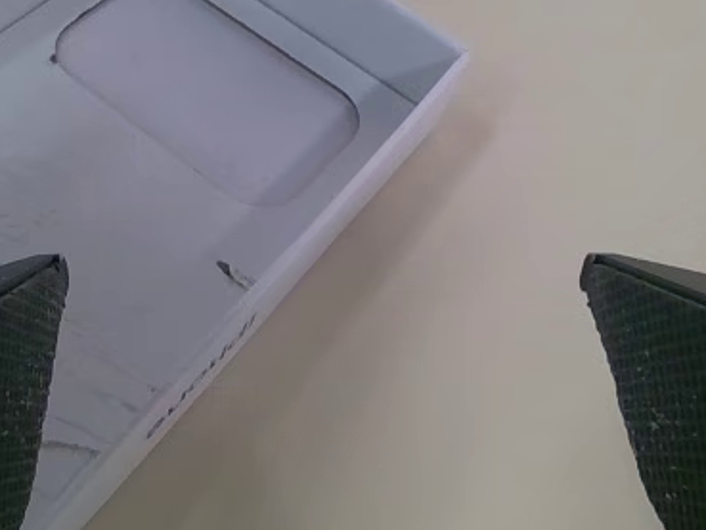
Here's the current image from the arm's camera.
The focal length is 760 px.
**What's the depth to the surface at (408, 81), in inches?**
~7.7 inches

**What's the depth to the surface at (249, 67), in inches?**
~7.8 inches

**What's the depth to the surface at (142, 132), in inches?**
~7.1 inches

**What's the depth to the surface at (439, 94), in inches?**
~7.0 inches

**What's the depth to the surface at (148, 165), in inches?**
~6.9 inches

